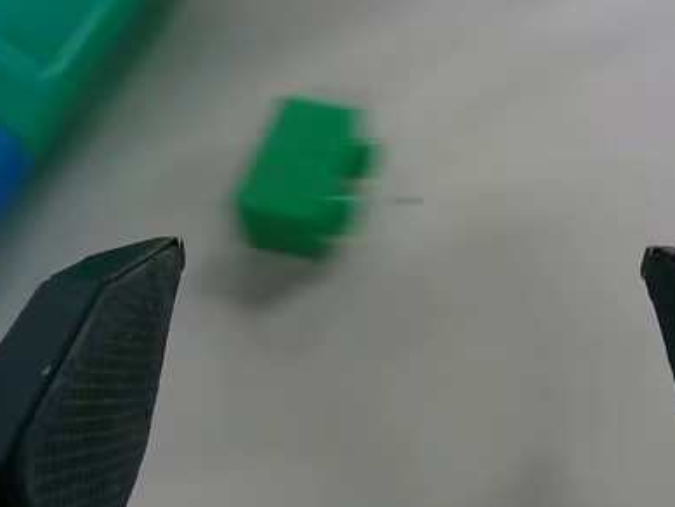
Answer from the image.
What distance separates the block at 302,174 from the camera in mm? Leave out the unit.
143
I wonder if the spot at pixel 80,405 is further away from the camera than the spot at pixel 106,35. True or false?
False
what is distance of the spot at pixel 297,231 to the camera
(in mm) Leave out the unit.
141
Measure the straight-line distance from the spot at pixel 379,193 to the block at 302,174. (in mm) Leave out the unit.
21
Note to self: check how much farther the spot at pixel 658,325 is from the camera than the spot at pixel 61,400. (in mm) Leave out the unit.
41
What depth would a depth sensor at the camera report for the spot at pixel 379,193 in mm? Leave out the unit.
156
